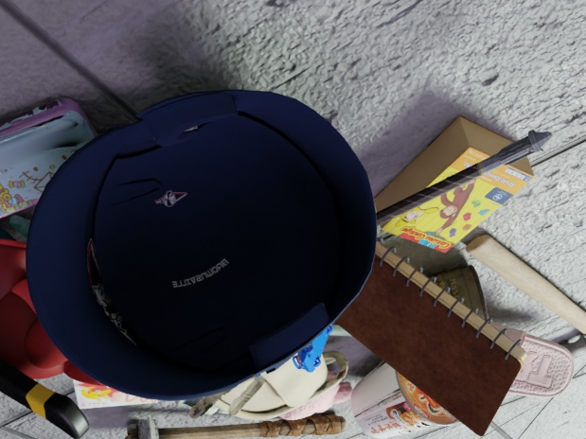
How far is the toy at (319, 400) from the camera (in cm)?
117.0
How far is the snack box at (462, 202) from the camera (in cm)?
84.9
